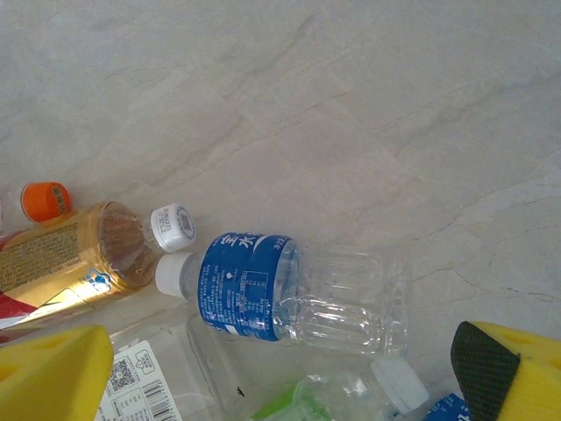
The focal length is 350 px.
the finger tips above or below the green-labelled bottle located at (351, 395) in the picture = above
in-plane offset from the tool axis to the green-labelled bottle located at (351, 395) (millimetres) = right by 47, then down by 134
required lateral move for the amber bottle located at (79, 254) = left
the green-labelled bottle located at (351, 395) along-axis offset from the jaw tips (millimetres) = 80
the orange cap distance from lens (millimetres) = 256
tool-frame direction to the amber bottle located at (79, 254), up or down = down
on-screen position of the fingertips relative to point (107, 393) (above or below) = above
